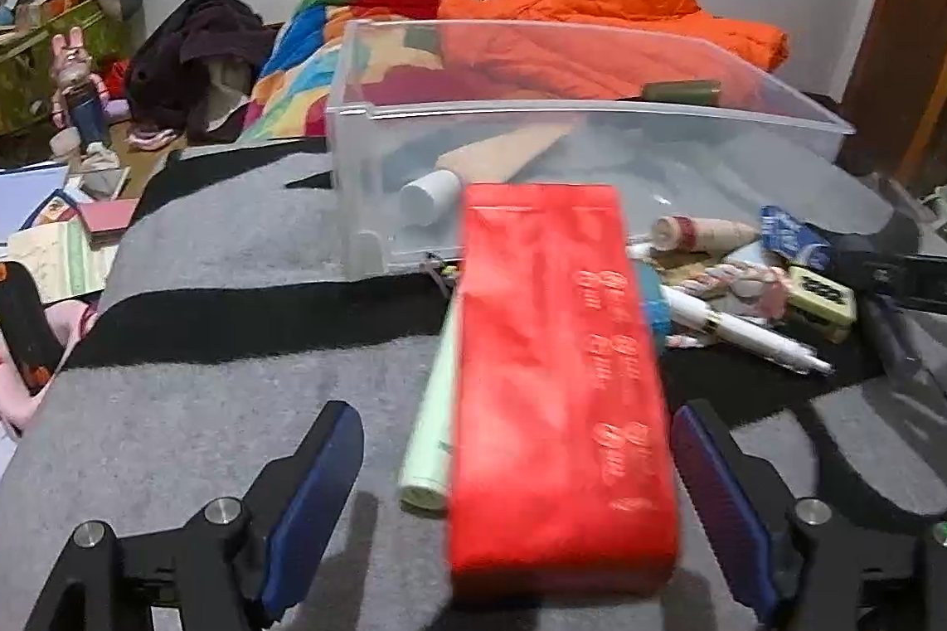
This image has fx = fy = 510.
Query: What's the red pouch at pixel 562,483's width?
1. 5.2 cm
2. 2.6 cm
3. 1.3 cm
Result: 1.
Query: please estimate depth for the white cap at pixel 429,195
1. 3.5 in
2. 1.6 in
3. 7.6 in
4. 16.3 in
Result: 3.
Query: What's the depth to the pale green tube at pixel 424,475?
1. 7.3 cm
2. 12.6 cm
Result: 2.
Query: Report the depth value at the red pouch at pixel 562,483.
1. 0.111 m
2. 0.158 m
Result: 1.
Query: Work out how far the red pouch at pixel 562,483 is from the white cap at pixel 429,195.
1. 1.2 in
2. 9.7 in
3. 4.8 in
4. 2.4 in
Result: 3.
